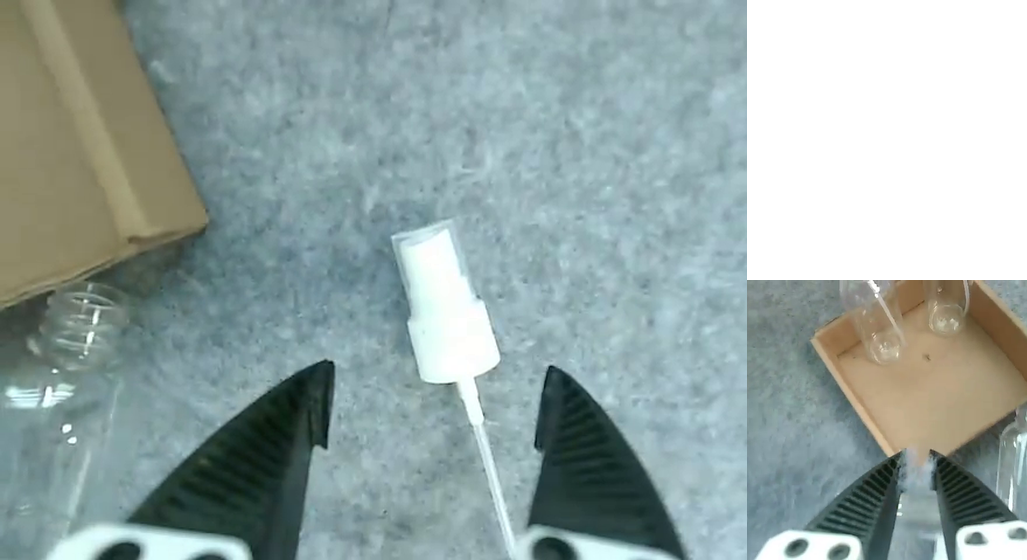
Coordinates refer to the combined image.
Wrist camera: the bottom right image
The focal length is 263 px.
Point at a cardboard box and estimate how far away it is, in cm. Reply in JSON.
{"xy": [947, 402], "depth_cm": 24.8}
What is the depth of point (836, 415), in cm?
25.4
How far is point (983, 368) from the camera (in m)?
0.254
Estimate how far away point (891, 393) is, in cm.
25.5
